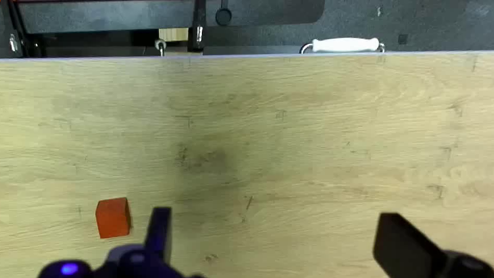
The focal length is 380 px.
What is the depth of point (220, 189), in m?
0.535
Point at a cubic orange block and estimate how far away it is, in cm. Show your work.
Location: (112, 212)
Edge pixels: (110, 199), (115, 236)
Apparent size = √((115 - 110)² + (236 - 199)²) = 37 px
Physical size ≈ 5.3 cm
Depth = focal length · physical size / apparent size = 380 · 5.3 / 37 = 54.4 cm
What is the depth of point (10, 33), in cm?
51.9
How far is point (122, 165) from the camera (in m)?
0.504
